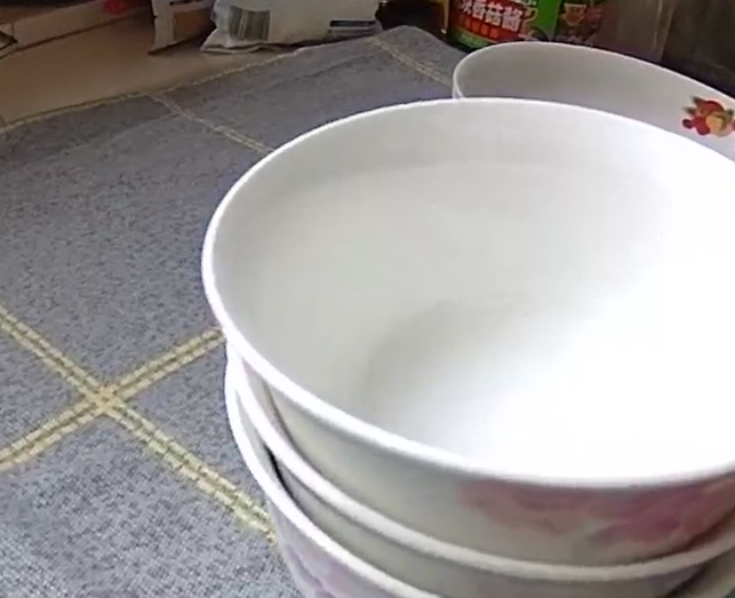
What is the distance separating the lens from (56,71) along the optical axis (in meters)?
0.43

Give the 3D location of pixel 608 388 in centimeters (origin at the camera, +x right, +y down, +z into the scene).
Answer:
(5.3, 1.8, 18.1)

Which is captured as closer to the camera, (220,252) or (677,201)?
(220,252)

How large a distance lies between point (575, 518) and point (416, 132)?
10.2cm

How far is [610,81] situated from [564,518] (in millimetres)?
340

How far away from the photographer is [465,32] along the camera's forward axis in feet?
1.72

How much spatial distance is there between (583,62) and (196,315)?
24.5 cm

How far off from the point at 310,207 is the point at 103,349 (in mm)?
102

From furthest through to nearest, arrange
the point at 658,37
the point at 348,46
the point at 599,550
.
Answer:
the point at 658,37
the point at 348,46
the point at 599,550

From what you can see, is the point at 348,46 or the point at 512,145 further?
the point at 348,46

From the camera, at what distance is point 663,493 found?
105 millimetres

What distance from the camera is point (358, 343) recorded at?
176 mm

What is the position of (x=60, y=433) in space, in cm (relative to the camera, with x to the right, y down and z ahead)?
(-8.1, 3.4, 21.2)

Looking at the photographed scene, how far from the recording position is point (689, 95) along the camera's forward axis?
403 millimetres

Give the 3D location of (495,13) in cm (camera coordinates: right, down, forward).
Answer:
(7.9, -17.8, 50.2)

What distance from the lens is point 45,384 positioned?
227 millimetres

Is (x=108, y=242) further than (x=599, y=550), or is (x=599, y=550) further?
(x=108, y=242)

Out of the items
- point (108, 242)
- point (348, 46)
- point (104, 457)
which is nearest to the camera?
point (104, 457)

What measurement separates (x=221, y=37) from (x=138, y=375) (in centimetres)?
29.8

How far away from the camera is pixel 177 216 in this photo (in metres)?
0.31

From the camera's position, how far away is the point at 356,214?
0.18 meters

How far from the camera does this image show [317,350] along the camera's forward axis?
0.17m

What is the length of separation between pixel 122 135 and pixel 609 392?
0.26m
